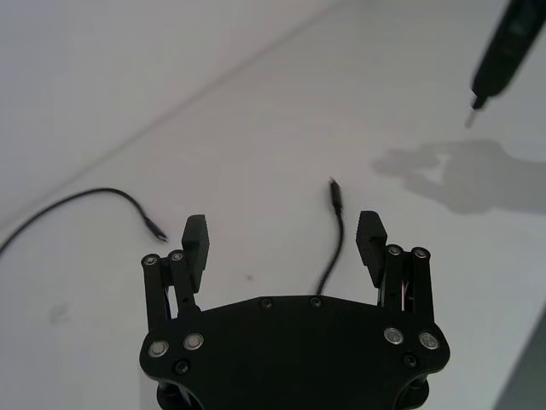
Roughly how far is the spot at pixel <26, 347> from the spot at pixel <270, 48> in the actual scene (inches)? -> 23.9
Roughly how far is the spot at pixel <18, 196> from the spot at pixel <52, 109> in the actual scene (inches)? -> 4.6
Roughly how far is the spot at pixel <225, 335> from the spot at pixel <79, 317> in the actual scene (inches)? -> 11.2
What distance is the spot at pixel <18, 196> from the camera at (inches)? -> 16.4
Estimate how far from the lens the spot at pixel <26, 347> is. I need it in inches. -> 12.3
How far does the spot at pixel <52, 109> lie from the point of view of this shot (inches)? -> 16.3
